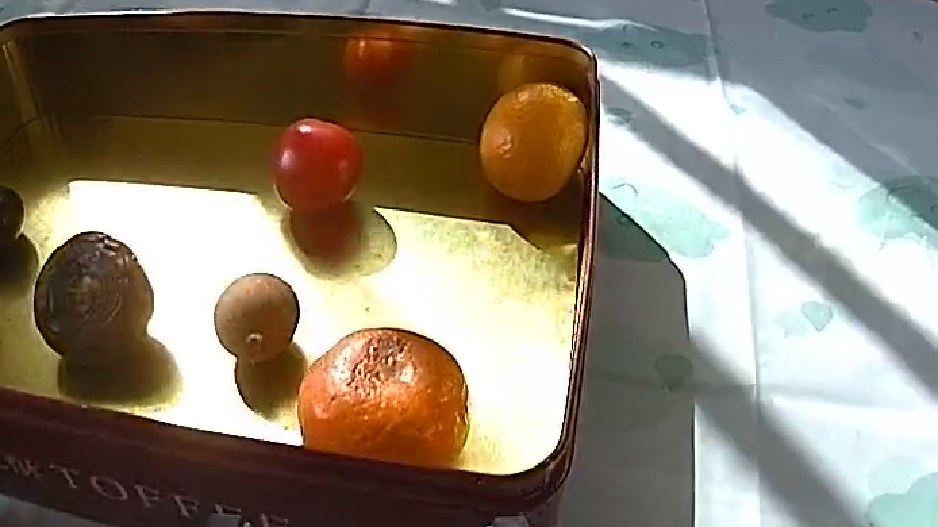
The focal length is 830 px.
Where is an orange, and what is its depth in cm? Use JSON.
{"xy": [531, 139], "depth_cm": 25.9}
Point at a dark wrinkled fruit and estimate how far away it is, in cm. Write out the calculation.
Position in the image: (96, 292)
Opposite edges: (93, 231), (93, 366)
Apparent span = 366 - 231 = 135 px
True span ≈ 3.9 cm
Distance = focal length · true span / apparent span = 830 · 3.9 / 135 = 24.0 cm
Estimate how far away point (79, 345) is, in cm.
22.7
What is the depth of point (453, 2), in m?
0.39
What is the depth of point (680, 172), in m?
0.29
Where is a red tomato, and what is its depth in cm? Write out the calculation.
Position in the image: (314, 157)
Opposite edges: (316, 119), (316, 211)
Apparent span = 211 - 119 = 92 px
True span ≈ 3.0 cm
Distance = focal length · true span / apparent span = 830 · 3.0 / 92 = 27.1 cm
